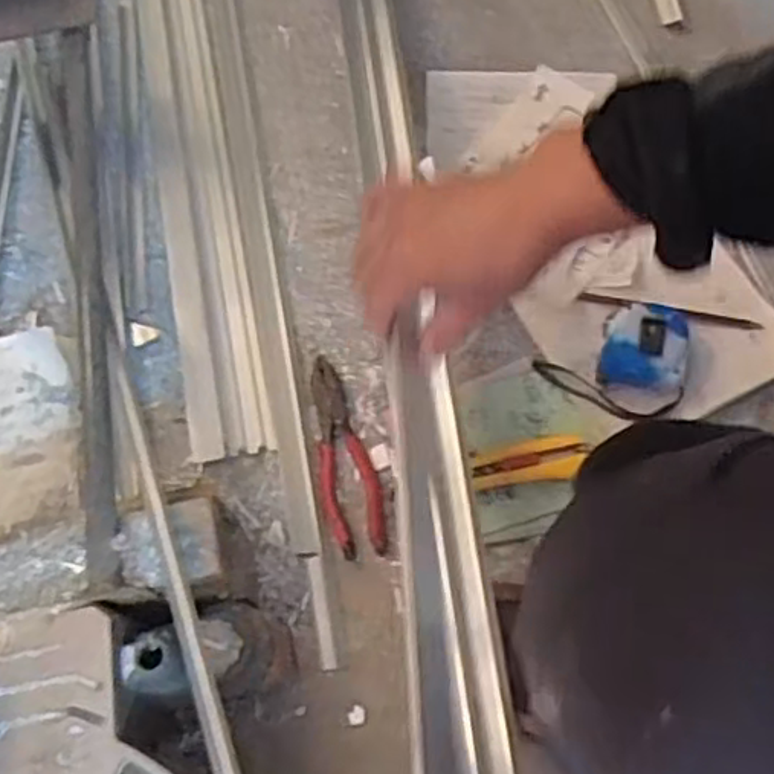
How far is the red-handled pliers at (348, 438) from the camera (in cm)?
75.2
